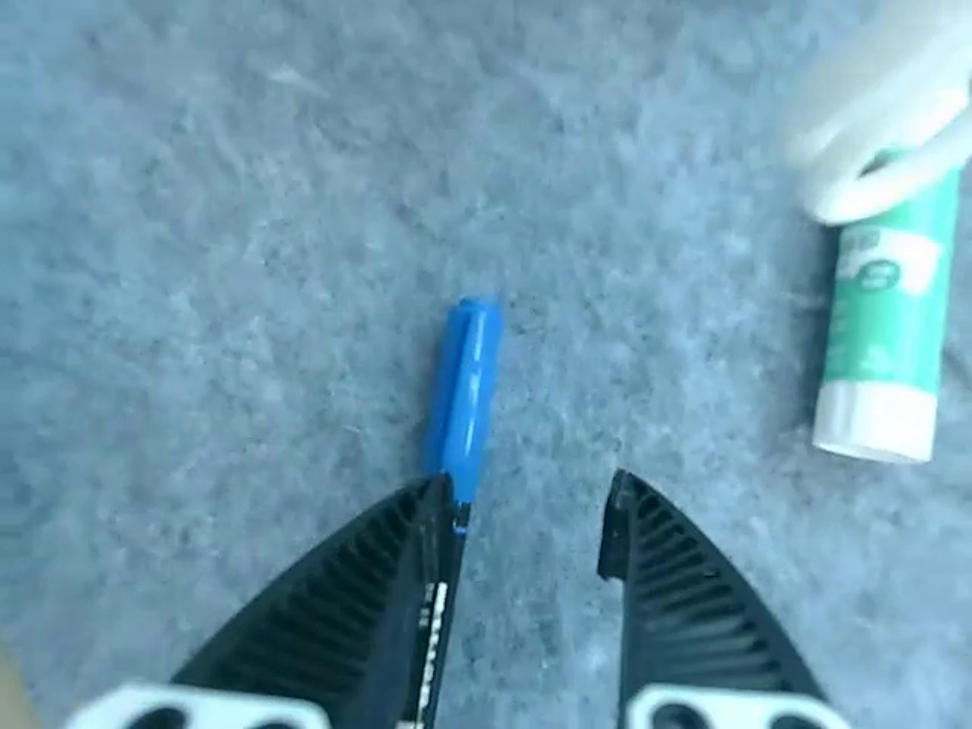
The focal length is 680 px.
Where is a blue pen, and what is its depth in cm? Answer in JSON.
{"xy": [463, 380], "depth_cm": 13.5}
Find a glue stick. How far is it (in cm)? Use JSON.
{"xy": [878, 318], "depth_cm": 13.2}
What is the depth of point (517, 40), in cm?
16.0
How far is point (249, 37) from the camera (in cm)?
16.1
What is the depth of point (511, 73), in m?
0.16
